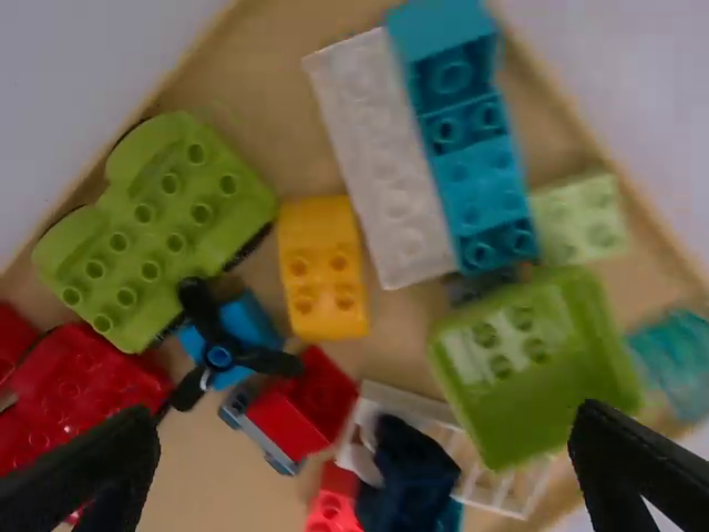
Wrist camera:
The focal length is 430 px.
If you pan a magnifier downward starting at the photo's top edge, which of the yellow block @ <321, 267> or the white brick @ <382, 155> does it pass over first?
The white brick.

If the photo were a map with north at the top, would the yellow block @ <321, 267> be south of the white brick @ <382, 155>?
Yes.

